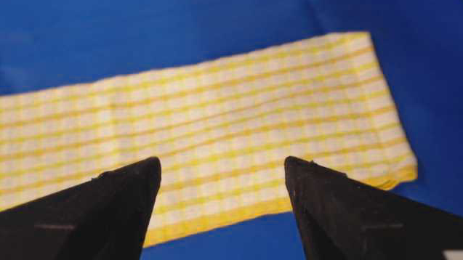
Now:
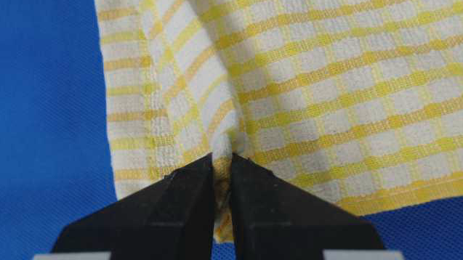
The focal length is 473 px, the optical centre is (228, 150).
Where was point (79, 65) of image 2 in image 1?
out of view
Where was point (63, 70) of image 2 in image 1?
out of view
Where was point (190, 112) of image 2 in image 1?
out of view
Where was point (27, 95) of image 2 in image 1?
out of view
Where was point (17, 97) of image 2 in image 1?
out of view
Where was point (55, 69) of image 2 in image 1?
out of view
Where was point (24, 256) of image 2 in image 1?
out of view
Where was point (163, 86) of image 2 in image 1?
out of view
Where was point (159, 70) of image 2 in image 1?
out of view
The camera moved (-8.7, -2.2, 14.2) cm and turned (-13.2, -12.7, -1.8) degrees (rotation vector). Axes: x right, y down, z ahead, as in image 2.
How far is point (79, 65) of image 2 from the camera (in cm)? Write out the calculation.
In image 1: out of view, so can't triangulate
Depth by eye ≈ 23.8 cm
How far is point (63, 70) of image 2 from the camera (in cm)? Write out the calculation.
In image 1: out of view, so can't triangulate
Depth by eye ≈ 23.9 cm
